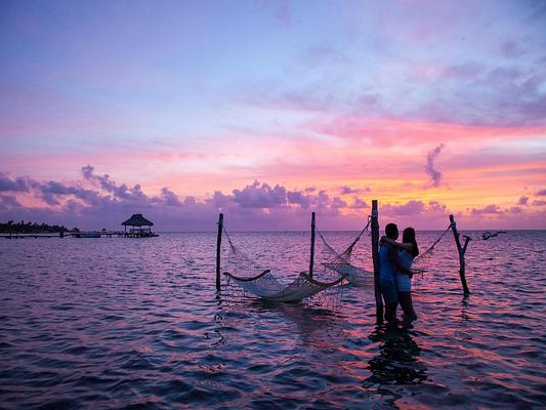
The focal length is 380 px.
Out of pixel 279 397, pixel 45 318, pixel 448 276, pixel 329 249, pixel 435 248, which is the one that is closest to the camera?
pixel 279 397

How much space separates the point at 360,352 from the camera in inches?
345

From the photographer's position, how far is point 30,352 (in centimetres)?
860

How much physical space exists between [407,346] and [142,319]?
794 centimetres

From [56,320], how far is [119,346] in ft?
13.4

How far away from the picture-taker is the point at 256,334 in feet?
34.3

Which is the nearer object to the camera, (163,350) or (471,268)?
(163,350)

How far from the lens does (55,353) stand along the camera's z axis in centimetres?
854

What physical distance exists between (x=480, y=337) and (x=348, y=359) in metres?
4.15

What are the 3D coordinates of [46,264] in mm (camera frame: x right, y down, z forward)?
(-17706, 4701, 29200)

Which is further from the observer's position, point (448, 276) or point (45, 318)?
point (448, 276)

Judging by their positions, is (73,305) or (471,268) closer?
(73,305)

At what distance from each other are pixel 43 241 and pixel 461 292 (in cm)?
8009

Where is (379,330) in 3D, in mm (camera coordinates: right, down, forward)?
(2954, 3490, 10561)

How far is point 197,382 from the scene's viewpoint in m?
6.95

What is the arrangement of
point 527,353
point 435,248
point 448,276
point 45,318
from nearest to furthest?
point 527,353
point 45,318
point 448,276
point 435,248

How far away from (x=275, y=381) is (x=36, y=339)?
6.61 metres

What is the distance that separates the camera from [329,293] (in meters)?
16.3

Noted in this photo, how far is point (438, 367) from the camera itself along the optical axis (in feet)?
25.4

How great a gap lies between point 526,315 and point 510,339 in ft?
11.8

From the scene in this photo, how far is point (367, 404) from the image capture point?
6.11m

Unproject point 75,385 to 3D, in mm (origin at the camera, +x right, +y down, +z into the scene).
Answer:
(-3551, 3250, 6715)

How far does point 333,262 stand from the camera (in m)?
19.0
